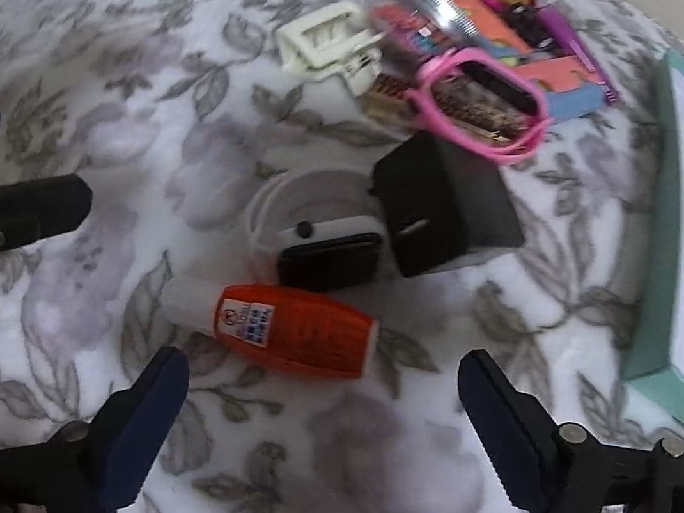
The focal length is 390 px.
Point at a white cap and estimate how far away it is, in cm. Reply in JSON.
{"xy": [190, 301], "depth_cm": 12.9}
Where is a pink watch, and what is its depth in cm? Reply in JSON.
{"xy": [477, 64], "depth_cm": 15.0}
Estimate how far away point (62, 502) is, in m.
0.048
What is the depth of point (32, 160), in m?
0.186
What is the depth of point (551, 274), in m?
0.148
